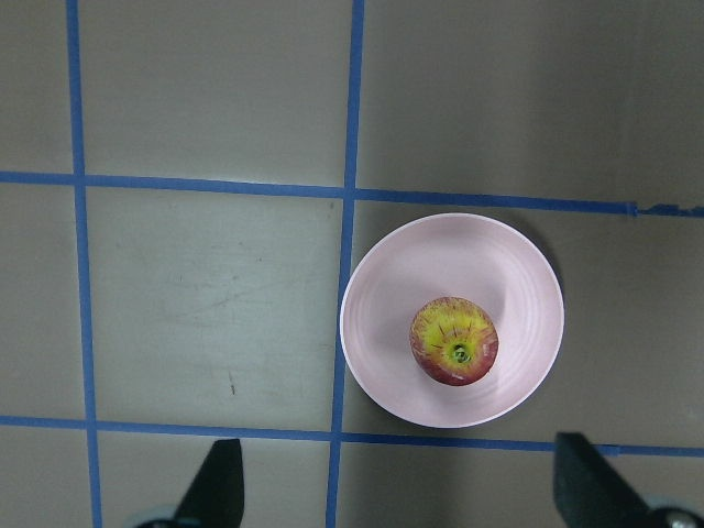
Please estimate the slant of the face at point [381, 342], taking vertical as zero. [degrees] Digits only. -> 82
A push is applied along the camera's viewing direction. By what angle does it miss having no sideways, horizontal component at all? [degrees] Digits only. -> 12
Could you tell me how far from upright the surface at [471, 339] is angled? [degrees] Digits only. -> 85
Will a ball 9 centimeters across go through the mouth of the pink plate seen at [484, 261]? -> Yes.
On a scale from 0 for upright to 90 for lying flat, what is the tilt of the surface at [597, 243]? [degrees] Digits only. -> 90
